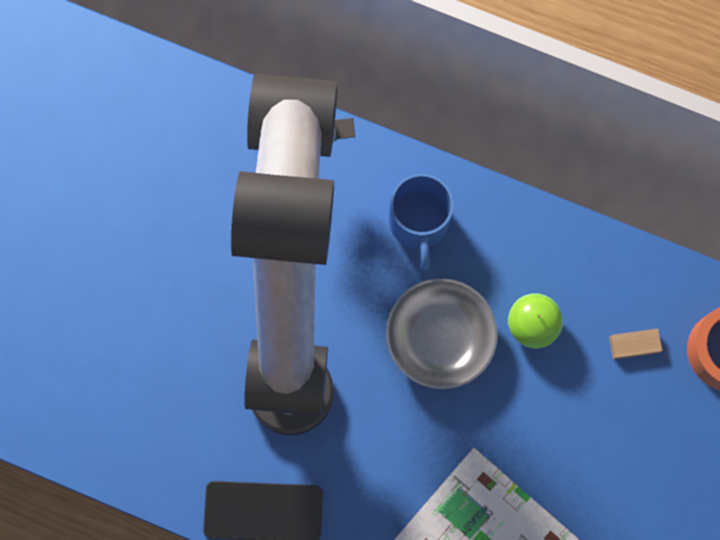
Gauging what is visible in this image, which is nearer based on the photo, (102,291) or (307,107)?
(307,107)

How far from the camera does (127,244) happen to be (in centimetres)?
182.2

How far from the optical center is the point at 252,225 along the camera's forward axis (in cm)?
129.5

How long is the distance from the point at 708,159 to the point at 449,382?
0.438 metres

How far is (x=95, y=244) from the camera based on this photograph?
5.975ft

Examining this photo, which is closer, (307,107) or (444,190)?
(307,107)

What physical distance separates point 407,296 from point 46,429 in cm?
46.9

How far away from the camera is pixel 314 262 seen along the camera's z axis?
132.0 cm

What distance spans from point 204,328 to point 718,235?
0.783m

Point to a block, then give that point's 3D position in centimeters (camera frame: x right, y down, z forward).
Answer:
(635, 344), at (33.8, 9.1, 178.5)

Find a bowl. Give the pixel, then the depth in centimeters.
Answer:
(441, 333), 179.8 centimeters

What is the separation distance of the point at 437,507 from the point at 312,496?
0.151 m

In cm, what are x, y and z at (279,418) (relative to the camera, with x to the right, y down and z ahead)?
(-9.6, 17.7, 174.4)

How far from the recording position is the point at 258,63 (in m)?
2.210

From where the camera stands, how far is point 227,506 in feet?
5.735

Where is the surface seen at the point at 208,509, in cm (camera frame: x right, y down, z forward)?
(-18.2, 28.8, 174.7)

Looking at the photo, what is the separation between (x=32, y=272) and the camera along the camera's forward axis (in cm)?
181.3

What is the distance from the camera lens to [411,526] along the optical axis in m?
1.744

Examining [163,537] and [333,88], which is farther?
[163,537]
